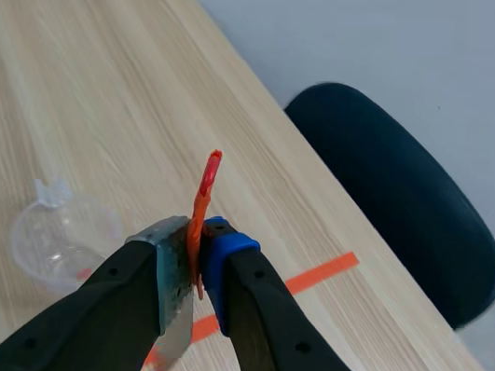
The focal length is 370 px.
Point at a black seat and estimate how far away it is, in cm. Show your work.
Position in the image: (408, 198)
Edges: (321, 85), (490, 303)
Size in the image = sqrt((490 - 321)^2 + (303 - 85)^2) = 276 px
Physical size: about 40.6 cm
Distance = focal length * physical size / size in the image = 370 * 40.6 / 276 = 54.4 cm
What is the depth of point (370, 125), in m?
0.572
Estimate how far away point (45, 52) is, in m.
0.561
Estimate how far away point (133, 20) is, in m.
0.663
